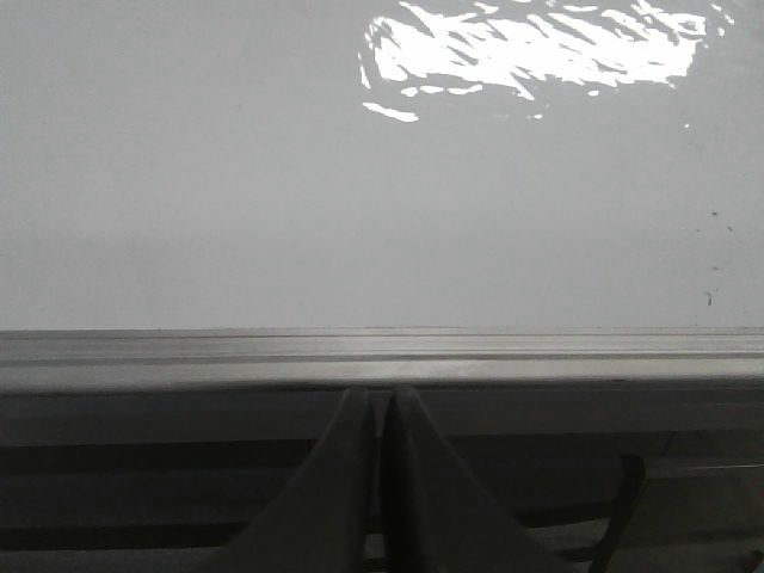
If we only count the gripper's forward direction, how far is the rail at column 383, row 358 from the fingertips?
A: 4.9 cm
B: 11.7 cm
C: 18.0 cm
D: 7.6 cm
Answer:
D
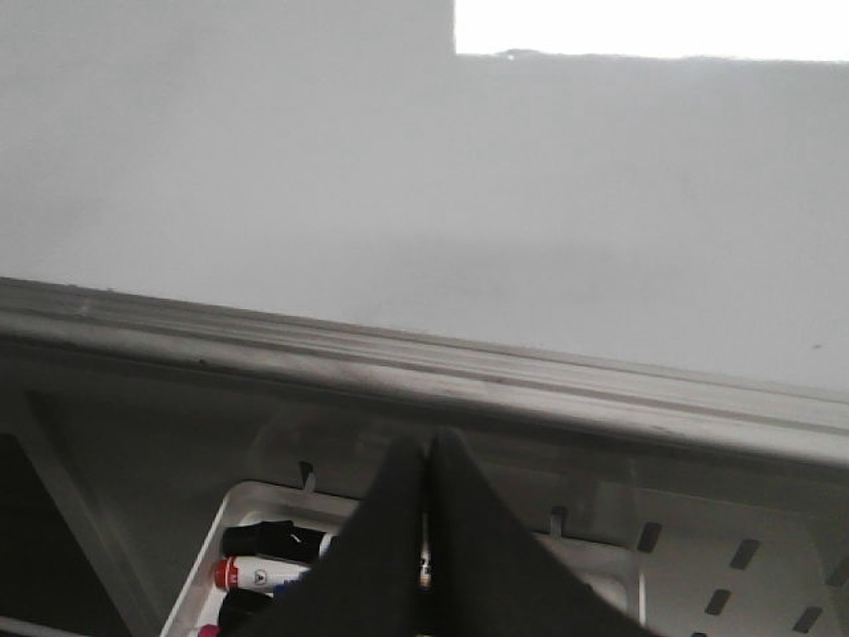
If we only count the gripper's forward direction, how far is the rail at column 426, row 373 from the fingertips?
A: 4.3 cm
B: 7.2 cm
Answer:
B
